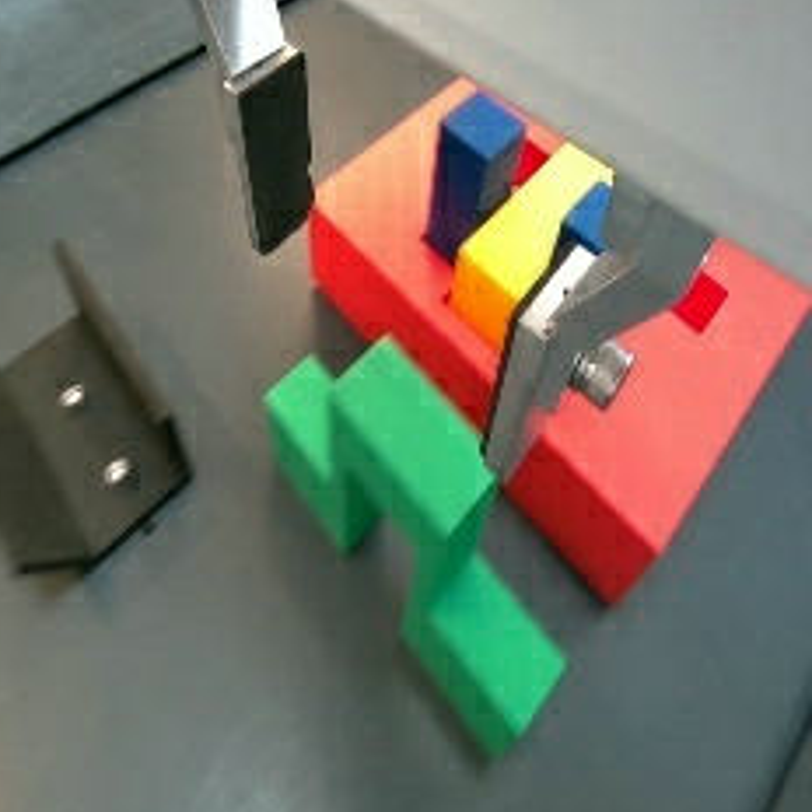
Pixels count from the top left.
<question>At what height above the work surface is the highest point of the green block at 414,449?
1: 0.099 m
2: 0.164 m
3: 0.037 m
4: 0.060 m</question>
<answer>1</answer>
